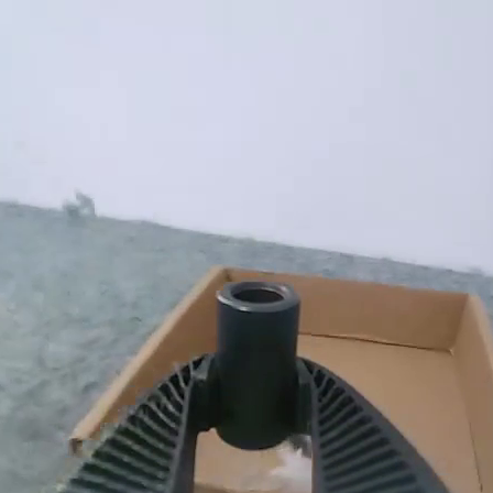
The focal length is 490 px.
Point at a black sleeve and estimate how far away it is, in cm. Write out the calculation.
Pixel: (258, 359)
Edges: (214, 365), (296, 365)
Apparent size = 296 - 214 = 82 px
Real size ≈ 1.9 cm
Distance = focal length · real size / apparent size = 490 · 1.9 / 82 = 11.4 cm
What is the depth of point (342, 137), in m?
0.395
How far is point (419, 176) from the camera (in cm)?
38.8
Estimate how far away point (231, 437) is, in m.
0.118
